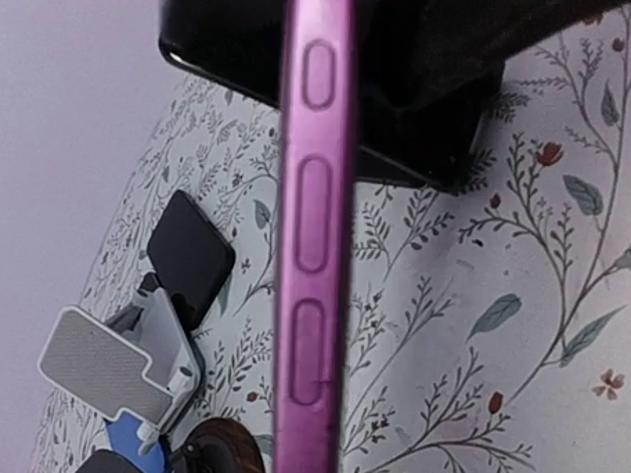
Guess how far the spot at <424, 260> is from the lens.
About 0.215 m from the camera.
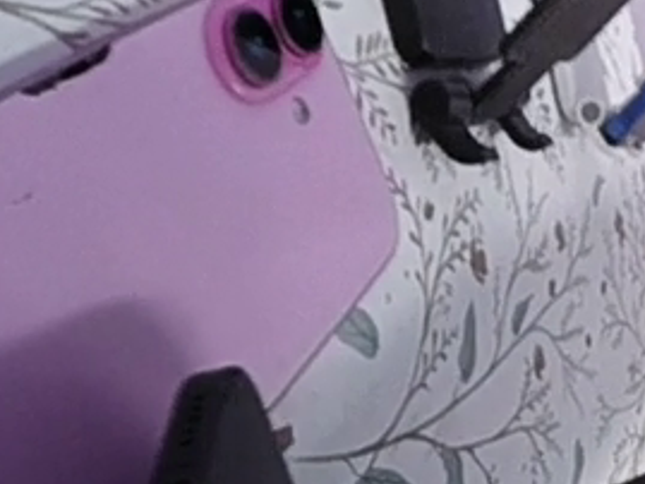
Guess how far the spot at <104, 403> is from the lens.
About 0.114 m from the camera.
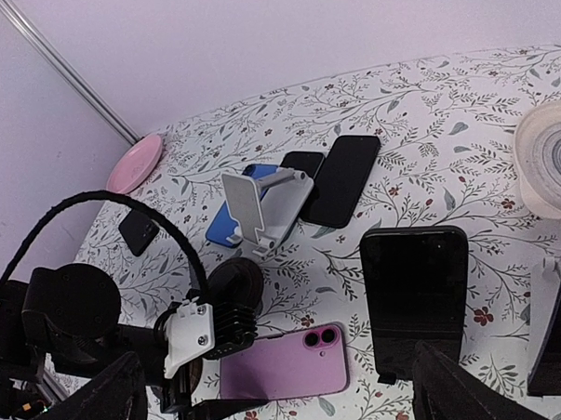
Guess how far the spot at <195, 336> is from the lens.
About 0.218 m from the camera.
